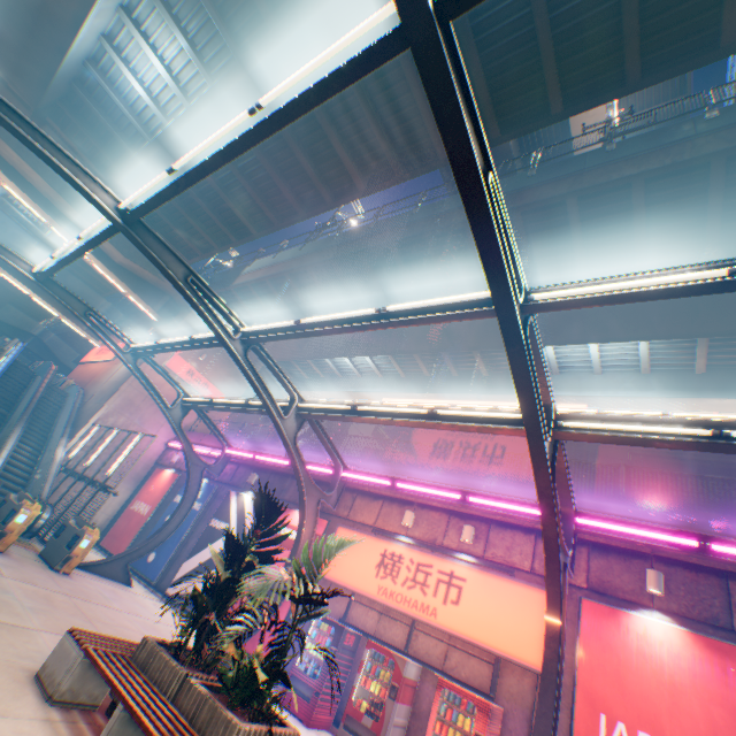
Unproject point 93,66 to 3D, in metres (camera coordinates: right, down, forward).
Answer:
(-11.14, -12.26, 14.95)

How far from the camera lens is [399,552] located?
10.8m

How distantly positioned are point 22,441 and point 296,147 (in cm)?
1839

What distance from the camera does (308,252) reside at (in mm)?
20438

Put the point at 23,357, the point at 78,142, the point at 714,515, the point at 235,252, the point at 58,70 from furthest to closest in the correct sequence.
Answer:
the point at 23,357, the point at 235,252, the point at 78,142, the point at 58,70, the point at 714,515

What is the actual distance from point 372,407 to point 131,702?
664cm

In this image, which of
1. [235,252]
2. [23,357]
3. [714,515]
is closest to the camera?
[714,515]

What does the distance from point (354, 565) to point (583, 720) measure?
620 centimetres

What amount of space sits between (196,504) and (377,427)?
34.9 m

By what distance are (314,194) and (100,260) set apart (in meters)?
14.2

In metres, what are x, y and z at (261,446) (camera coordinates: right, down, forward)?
(-5.17, 3.83, 17.88)

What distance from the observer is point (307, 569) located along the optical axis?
5.84 m

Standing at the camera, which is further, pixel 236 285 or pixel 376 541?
pixel 236 285

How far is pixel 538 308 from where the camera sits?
5.41 meters

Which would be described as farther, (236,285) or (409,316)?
(236,285)

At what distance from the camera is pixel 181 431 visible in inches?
611

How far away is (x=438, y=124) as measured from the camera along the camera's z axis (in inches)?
155

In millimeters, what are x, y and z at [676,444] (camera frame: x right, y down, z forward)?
(4972, 1231, 5926)

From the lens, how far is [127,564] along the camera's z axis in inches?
544

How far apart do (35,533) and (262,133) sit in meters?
16.7

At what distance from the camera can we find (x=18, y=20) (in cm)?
1302

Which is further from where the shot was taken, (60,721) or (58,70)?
(58,70)

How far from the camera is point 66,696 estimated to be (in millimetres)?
4785
